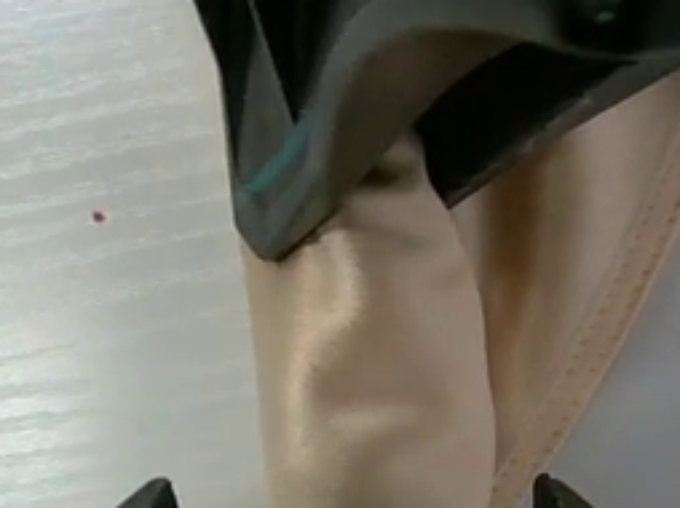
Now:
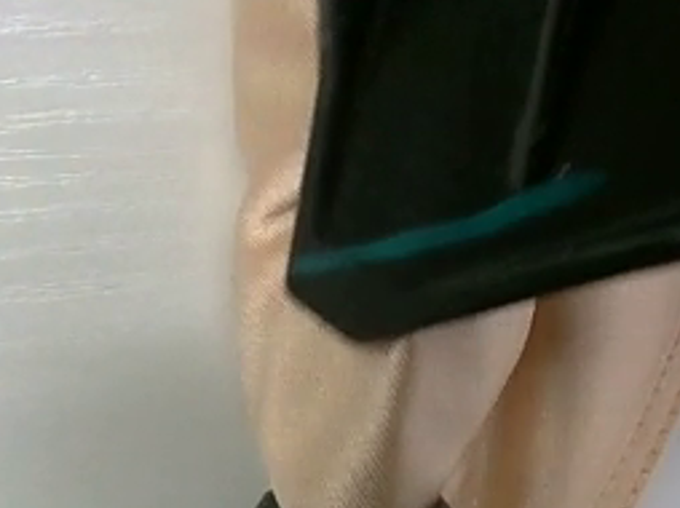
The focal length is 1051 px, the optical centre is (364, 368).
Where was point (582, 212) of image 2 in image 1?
moved
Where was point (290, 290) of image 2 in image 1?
moved
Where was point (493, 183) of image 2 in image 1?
moved
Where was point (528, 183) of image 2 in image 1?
moved
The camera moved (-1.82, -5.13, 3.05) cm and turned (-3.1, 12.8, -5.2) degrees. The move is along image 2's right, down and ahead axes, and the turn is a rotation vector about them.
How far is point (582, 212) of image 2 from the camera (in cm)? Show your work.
In image 1: it moved, so can't triangulate
Depth ≈ 8.9 cm
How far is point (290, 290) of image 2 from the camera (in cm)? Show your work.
In image 1: it moved, so can't triangulate
Depth ≈ 12.2 cm
